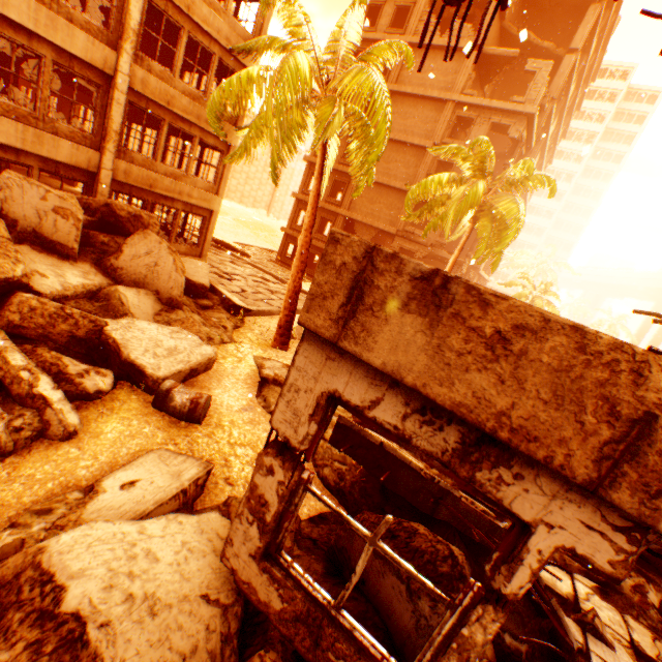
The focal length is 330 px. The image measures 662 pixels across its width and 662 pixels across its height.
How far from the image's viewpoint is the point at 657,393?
1.40 metres

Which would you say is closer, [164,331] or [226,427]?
[226,427]

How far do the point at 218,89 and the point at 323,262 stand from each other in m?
12.1

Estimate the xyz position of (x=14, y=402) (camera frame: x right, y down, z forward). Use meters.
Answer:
(-4.46, 1.02, 4.68)

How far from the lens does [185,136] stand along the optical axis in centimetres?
1634

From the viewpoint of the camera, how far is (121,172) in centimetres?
1190

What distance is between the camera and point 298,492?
258cm

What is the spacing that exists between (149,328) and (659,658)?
8930mm

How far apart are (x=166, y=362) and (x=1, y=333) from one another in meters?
2.31

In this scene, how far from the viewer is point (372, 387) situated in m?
2.14

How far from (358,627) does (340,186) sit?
3536 cm

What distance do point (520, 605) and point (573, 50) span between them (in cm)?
3328

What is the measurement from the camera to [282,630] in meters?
2.69

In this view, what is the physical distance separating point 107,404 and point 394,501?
16.5 feet

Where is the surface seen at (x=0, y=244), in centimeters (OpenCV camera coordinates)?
(-564, -147, 565)

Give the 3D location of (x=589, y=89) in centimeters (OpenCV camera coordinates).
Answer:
(4011, -3753, 5144)

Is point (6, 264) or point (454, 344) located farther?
point (6, 264)

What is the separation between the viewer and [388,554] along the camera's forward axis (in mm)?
2270

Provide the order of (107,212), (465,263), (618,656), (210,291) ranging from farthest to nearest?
(465,263) > (210,291) > (107,212) > (618,656)

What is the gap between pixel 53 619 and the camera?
93.0 inches

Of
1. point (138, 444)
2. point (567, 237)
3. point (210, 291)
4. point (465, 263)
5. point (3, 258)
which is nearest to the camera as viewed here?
point (138, 444)

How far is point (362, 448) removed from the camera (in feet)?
13.5

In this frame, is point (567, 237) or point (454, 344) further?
point (567, 237)
